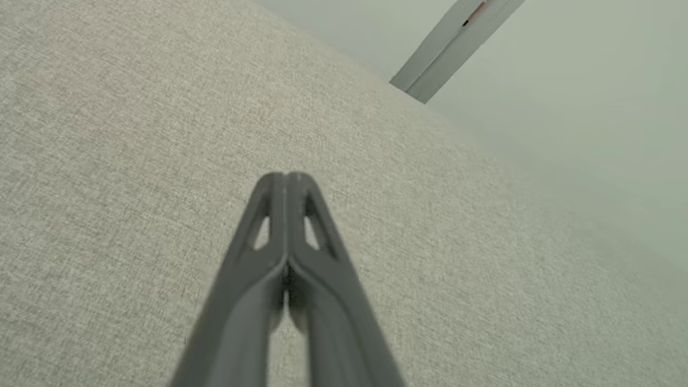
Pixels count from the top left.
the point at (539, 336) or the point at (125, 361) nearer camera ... The point at (125, 361)
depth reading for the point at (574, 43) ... 0.749 m
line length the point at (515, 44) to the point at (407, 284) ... 0.598 m
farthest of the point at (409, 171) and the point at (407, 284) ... The point at (409, 171)
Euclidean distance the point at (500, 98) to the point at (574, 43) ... 0.127 m
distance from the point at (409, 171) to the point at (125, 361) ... 0.236 m
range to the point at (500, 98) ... 0.810 m
